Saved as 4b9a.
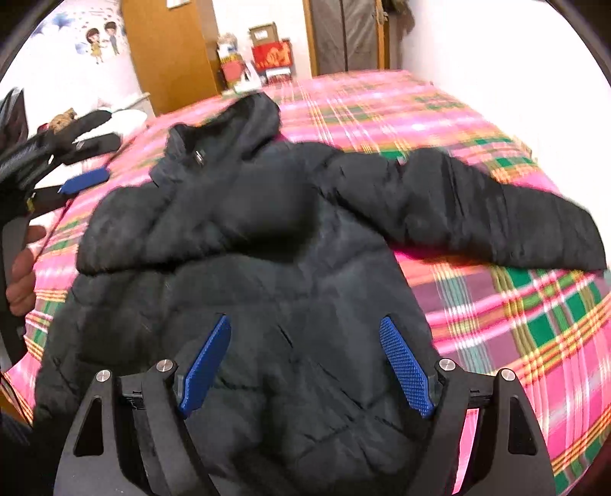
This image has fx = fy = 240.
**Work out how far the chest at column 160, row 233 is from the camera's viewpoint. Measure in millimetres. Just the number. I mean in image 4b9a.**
294

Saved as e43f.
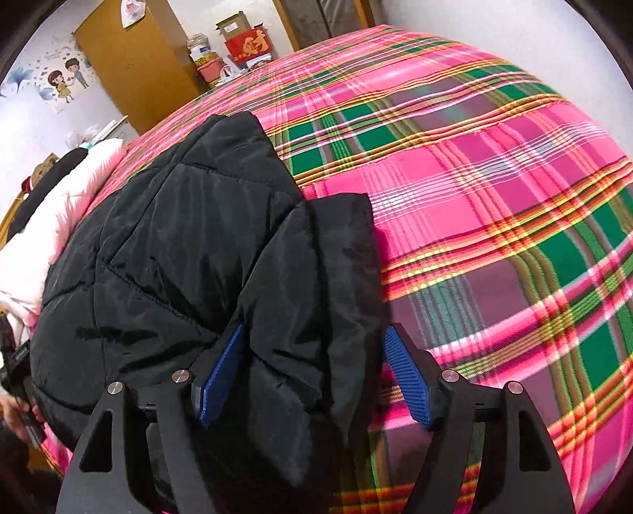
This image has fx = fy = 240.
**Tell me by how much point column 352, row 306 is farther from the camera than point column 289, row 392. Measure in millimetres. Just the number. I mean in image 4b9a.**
36

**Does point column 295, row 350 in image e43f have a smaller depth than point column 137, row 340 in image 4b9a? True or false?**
true

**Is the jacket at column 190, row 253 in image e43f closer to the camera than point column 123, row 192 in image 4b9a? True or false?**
true

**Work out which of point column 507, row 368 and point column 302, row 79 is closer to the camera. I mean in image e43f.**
point column 507, row 368

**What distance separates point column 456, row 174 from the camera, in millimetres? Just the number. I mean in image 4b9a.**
250

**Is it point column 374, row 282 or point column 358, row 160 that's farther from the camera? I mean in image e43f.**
point column 358, row 160

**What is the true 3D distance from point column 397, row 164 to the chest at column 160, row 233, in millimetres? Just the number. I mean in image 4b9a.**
361

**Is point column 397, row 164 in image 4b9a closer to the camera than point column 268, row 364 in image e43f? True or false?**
false

